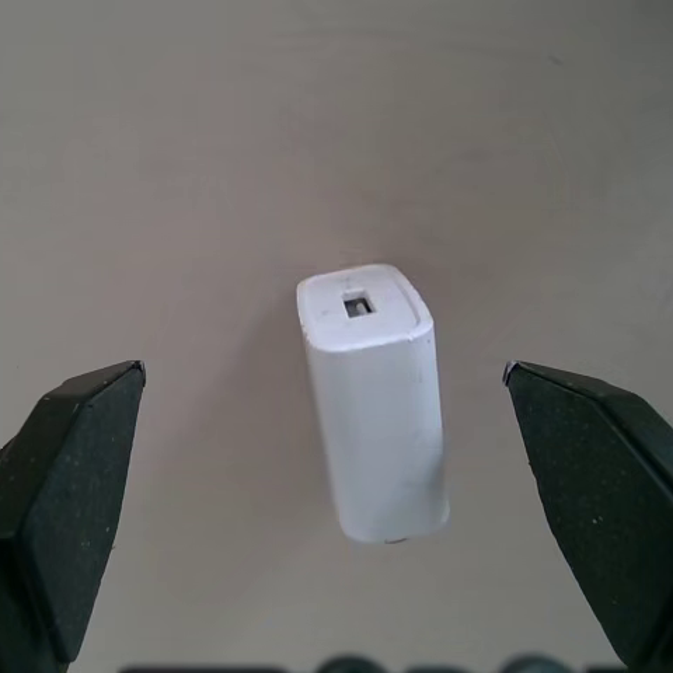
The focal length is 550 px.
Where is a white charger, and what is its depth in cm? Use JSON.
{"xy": [366, 323], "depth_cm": 10.3}
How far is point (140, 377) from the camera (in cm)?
10.4
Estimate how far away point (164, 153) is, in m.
0.125
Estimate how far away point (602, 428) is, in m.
0.074
